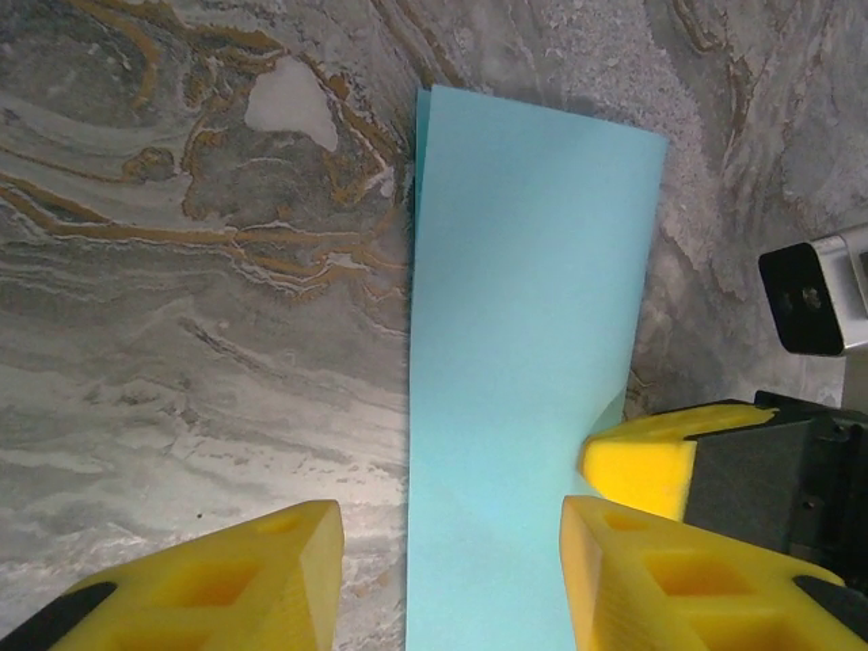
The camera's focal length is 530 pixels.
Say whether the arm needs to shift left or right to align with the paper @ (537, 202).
right

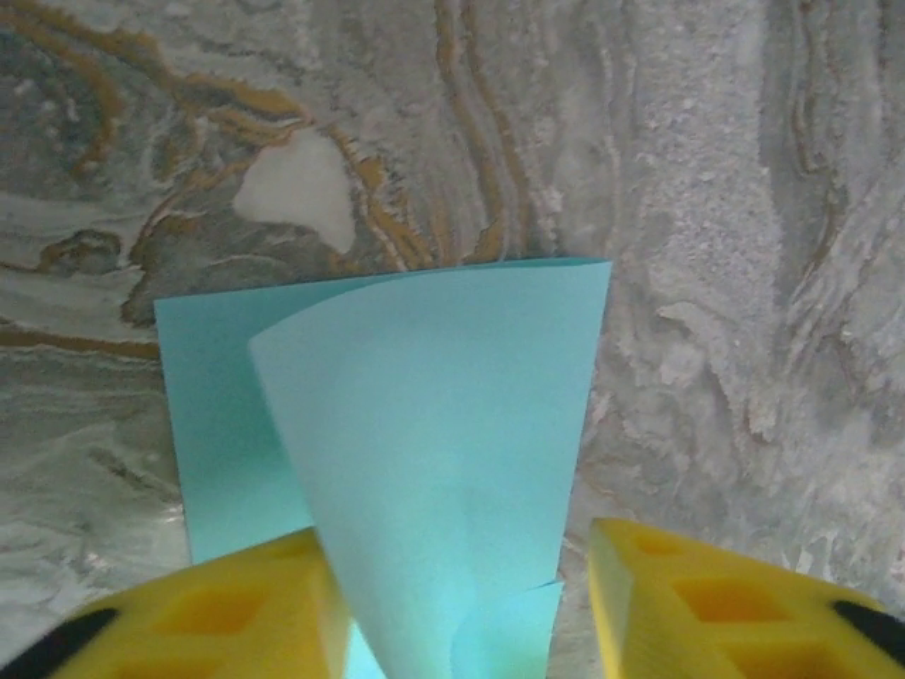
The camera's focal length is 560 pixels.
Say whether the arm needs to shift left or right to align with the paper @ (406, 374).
left

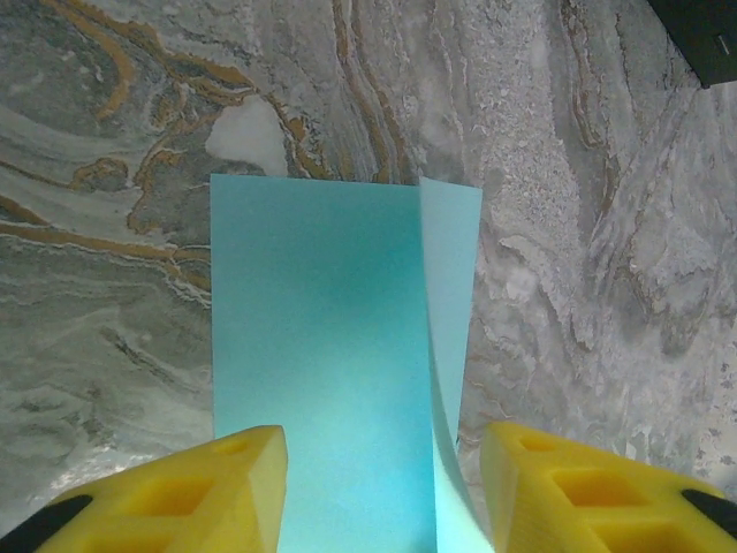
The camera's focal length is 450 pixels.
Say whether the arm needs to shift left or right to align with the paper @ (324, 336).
left

